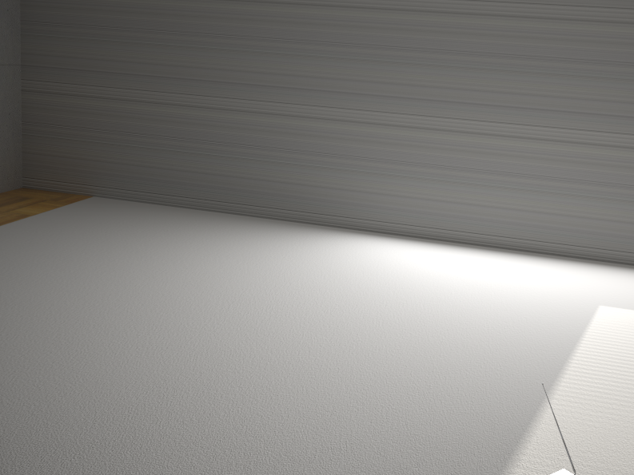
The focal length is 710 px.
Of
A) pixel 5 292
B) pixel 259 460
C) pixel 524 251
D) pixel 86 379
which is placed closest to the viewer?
pixel 259 460

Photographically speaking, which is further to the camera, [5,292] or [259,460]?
[5,292]

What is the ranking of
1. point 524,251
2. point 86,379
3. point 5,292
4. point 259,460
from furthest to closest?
point 524,251 → point 5,292 → point 86,379 → point 259,460

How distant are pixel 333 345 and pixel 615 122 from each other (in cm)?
292

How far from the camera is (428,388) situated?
306 centimetres

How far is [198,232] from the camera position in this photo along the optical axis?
5.28 m

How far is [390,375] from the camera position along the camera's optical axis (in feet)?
10.3

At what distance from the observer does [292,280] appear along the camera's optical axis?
14.2 ft

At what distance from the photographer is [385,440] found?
2630 millimetres

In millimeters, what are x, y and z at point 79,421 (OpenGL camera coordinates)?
(-858, -666, -2620)

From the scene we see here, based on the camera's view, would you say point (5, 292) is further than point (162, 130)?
No

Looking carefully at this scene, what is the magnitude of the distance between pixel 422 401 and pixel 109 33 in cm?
433

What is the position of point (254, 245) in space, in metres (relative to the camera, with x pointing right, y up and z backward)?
(-0.44, -0.05, -5.05)

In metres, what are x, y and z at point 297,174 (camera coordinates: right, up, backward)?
(-0.15, 0.51, -5.70)

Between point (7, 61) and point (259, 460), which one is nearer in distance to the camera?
point (259, 460)

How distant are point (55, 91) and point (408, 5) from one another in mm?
3121

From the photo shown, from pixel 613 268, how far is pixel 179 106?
3.61 m

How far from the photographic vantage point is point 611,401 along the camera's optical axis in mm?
3050

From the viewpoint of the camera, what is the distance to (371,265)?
15.6 feet

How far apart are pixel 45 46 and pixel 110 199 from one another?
1.42 metres

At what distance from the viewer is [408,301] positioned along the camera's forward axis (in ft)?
13.5

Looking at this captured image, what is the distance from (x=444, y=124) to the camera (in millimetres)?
5313

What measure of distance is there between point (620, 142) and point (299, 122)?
2.41 meters
